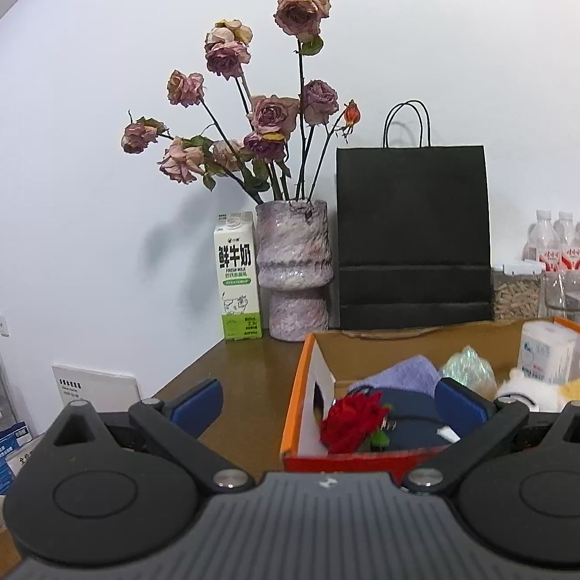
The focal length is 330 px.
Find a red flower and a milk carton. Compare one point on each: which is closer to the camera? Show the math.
Red flower: pixel (358, 416), depth ≈ 22.4 cm
Milk carton: pixel (236, 271), depth ≈ 58.3 cm
Comparison: 22.4 < 58.3
Answer: red flower
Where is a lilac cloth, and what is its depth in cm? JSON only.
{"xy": [415, 373], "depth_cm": 35.1}
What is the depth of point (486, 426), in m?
0.08
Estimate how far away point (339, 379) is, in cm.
39.4
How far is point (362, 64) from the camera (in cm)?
56.2
